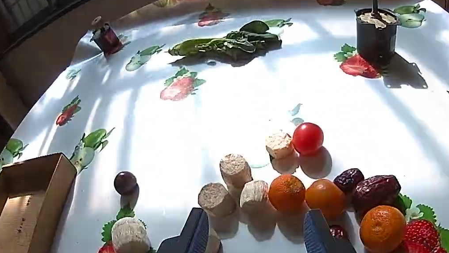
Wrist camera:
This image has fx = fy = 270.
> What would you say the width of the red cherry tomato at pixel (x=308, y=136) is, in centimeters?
2.9 cm
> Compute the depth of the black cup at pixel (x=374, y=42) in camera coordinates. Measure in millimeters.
314 mm
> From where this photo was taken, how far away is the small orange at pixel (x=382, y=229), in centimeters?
16.6 cm
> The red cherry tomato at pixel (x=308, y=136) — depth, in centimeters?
24.3 cm
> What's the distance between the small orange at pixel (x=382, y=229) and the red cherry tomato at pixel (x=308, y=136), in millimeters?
108 mm
